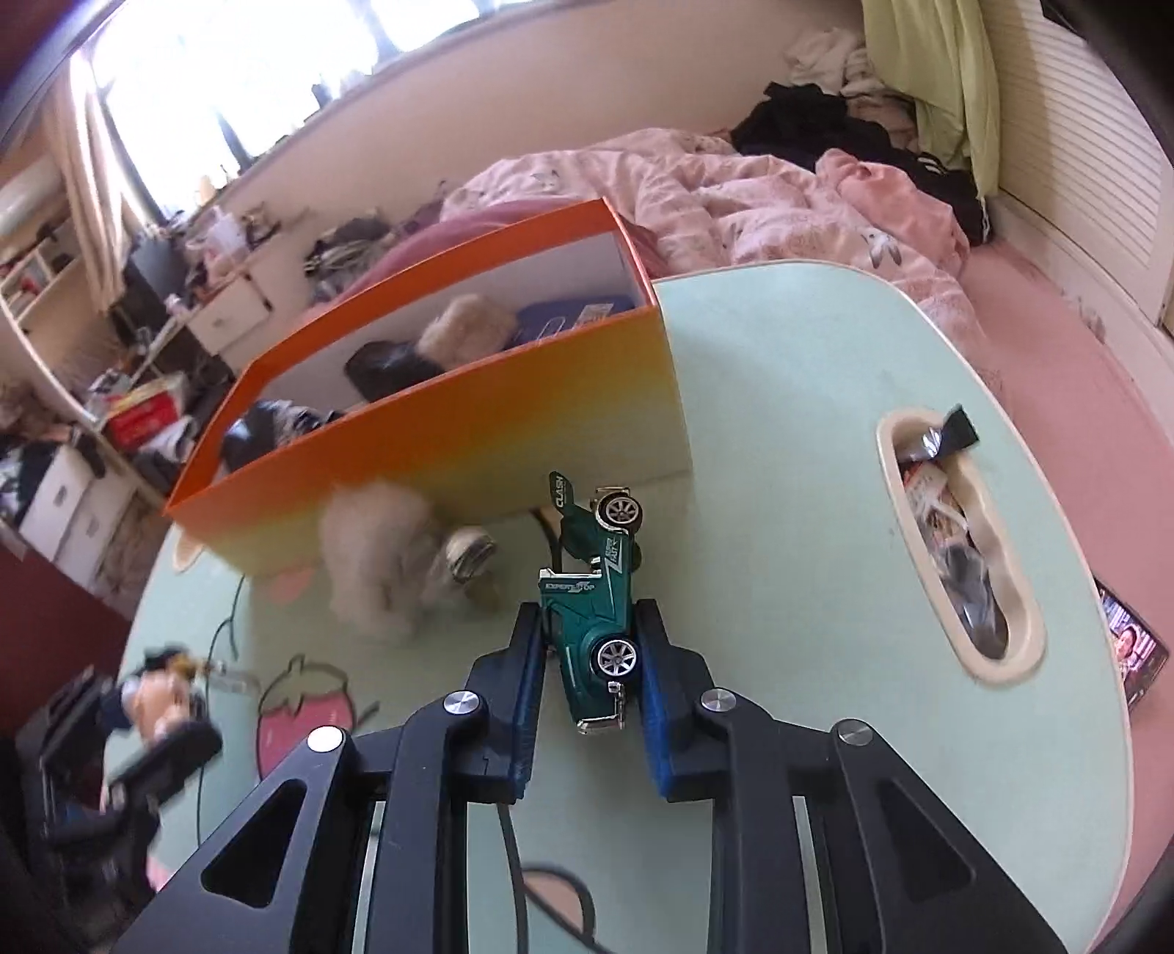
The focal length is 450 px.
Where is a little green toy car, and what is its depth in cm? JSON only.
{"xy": [585, 607], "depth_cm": 10.9}
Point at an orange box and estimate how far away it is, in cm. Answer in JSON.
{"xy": [580, 402], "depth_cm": 14.8}
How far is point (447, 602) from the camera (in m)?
0.16
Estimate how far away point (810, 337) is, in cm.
19.8
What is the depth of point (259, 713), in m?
0.17
